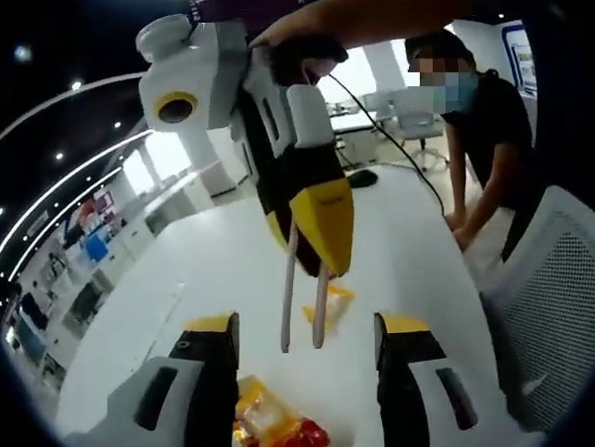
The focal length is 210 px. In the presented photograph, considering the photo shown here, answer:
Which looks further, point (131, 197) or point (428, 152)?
point (131, 197)

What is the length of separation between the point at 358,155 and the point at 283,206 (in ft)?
9.260

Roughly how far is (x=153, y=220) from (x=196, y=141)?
2072 millimetres

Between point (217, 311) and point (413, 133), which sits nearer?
point (217, 311)

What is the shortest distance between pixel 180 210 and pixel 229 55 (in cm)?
315.7

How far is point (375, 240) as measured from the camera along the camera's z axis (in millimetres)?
360

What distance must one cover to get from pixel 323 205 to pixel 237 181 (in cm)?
444.5

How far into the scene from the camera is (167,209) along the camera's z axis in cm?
267.7

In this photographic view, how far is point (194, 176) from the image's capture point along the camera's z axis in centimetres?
292.6

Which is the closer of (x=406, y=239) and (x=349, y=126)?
(x=406, y=239)

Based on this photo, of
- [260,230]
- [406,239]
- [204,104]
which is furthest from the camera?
[260,230]

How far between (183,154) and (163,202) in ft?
7.774

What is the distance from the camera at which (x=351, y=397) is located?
6.39 inches

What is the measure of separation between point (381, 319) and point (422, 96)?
2.837m

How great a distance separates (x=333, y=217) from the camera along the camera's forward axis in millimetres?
94

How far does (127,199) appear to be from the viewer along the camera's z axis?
383.3 centimetres

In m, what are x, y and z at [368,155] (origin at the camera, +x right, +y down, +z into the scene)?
(0.983, -0.950, 2.679)

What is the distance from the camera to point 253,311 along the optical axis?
12.84 inches

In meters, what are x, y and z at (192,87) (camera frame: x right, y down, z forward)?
(-0.061, -0.078, 0.090)

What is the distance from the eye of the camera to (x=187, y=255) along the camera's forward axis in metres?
0.610

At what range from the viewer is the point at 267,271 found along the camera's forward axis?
0.405 metres

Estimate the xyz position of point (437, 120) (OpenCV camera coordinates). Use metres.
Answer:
(1.761, -1.320, 1.987)

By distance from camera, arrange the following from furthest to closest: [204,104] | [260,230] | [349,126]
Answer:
1. [349,126]
2. [260,230]
3. [204,104]
